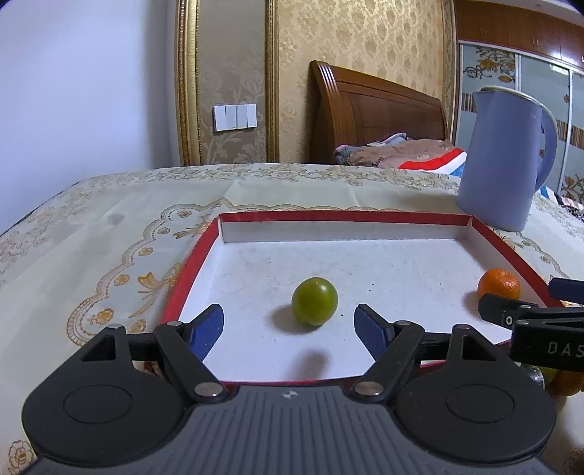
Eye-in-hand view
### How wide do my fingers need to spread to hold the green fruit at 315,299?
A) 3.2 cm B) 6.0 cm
A)

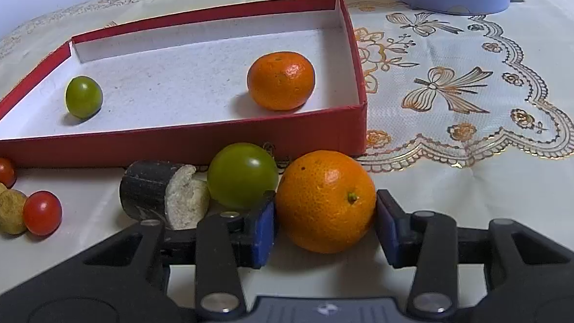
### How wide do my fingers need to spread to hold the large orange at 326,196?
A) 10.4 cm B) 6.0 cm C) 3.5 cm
C)

